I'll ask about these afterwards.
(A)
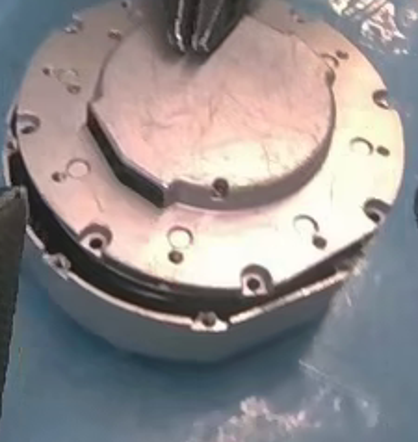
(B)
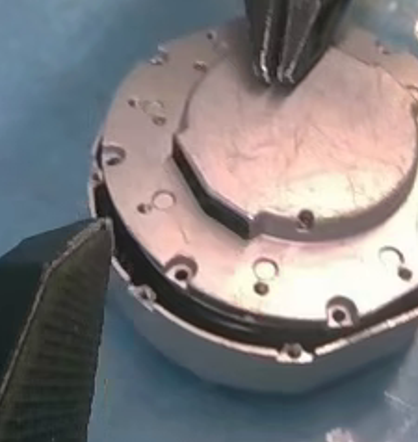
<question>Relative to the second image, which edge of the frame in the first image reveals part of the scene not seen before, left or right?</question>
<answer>right</answer>
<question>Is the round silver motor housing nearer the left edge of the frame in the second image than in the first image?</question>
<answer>no</answer>
